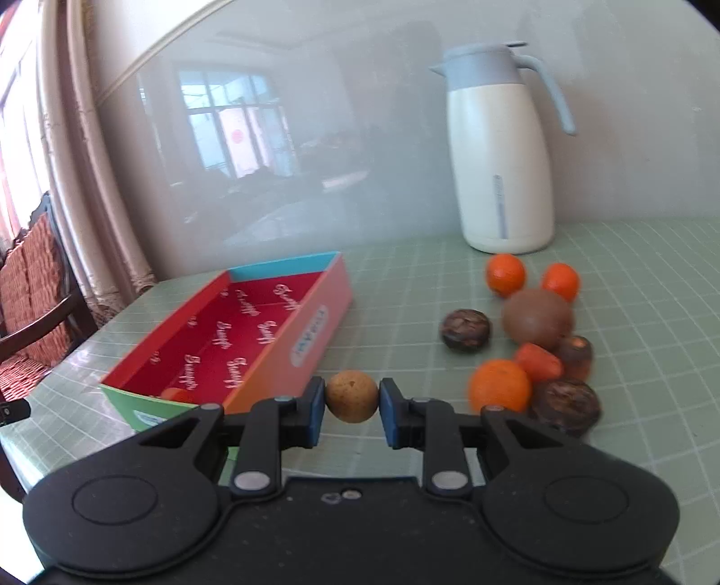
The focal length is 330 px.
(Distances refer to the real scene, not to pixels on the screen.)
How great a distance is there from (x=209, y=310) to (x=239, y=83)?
1.374 feet

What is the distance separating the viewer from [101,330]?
1.732ft

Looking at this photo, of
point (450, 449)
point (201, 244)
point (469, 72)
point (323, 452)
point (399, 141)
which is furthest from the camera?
point (201, 244)

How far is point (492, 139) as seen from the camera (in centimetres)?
32.4

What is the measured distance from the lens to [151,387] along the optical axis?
0.287 meters

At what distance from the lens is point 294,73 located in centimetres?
45.2

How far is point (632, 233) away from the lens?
0.339m

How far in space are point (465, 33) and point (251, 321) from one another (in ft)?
1.664

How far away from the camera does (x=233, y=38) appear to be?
0.436 meters

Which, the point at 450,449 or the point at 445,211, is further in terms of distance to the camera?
the point at 445,211

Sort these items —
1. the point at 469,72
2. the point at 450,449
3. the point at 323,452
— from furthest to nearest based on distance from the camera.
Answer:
the point at 469,72, the point at 323,452, the point at 450,449

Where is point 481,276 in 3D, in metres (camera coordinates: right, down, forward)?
(0.145, -0.034, 0.359)

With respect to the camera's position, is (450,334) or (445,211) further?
(445,211)

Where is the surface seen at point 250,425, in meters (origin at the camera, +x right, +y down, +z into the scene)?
(-0.025, 0.030, 0.077)

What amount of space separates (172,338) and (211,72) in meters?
0.507

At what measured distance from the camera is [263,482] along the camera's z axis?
2.19 inches

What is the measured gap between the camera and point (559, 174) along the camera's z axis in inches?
16.10

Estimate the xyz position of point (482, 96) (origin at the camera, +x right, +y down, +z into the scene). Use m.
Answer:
(0.146, -0.238, 0.305)

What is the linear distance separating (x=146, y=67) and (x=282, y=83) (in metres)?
0.377

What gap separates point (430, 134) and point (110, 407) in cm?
56.4

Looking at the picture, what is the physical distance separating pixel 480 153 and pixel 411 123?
0.161 meters

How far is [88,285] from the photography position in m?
0.646

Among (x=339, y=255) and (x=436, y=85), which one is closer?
(x=339, y=255)
